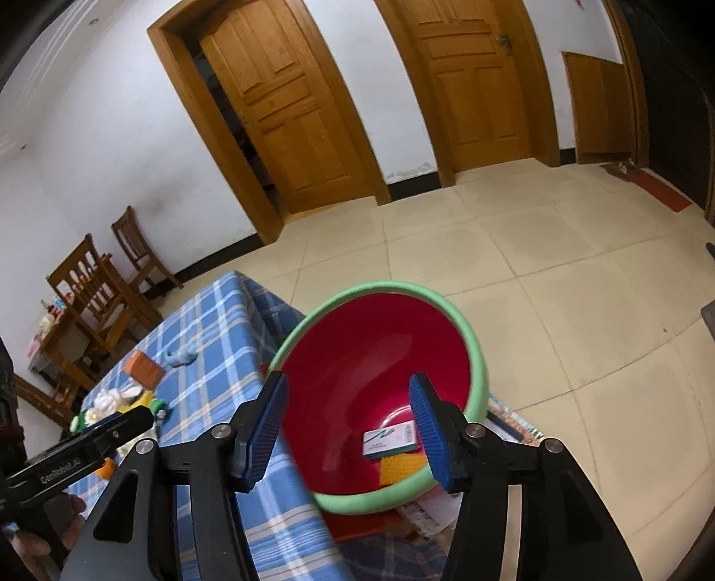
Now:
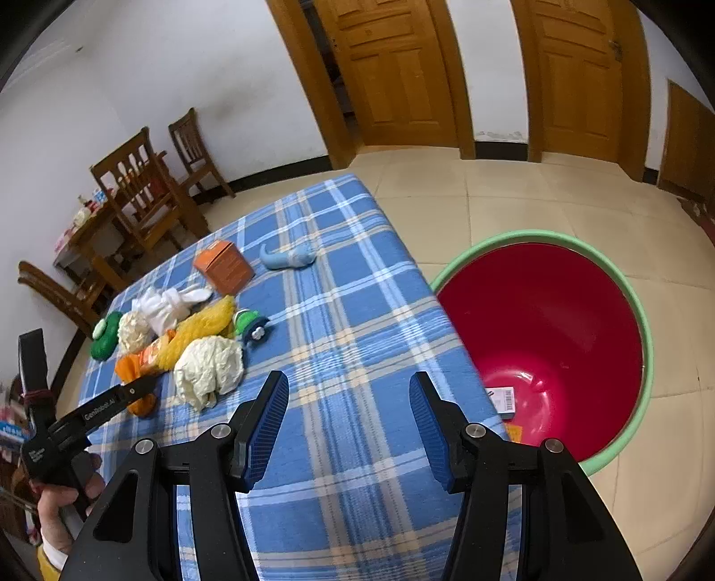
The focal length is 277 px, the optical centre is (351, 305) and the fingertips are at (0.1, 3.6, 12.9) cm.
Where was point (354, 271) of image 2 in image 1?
[216, 360]
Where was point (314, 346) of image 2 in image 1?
[190, 418]
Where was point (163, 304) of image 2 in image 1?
[110, 401]
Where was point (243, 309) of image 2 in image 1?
[155, 399]
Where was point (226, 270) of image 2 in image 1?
[143, 372]
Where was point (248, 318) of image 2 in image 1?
[155, 405]
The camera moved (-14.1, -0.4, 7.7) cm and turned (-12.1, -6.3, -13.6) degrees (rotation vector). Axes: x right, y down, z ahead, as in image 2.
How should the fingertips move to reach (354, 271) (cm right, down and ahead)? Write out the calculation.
Same point in image 1: (216, 360)
Lens distortion: too large to triangulate
Estimated depth ≈ 25.4 cm
Right of the camera = (x − centre x) × depth / focal length = (354 − 351) × 25.4 / 277 = 0.3 cm
Down from the camera = (y − centre y) × depth / focal length = (271 − 305) × 25.4 / 277 = -3.1 cm
From the fingertips = (right, down, depth) − fingertips = (0.3, -3.1, 25.4) − (0.1, 3.6, 12.9) = (0.2, -6.7, 12.5) cm
Would closing now pinch that exact spot? no
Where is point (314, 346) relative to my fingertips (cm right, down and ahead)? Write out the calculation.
Same point in image 1: (190, 418)
Lens distortion: too large to triangulate
Estimated depth ≈ 21.3 cm
Right of the camera = (x − centre x) × depth / focal length = (314 − 351) × 21.3 / 277 = -2.8 cm
Down from the camera = (y − centre y) × depth / focal length = (346 − 305) × 21.3 / 277 = 3.2 cm
From the fingertips = (right, down, depth) − fingertips = (-2.8, 3.2, 21.3) − (0.1, 3.6, 12.9) = (-2.9, -0.4, 8.4) cm
Would closing now pinch that exact spot? no
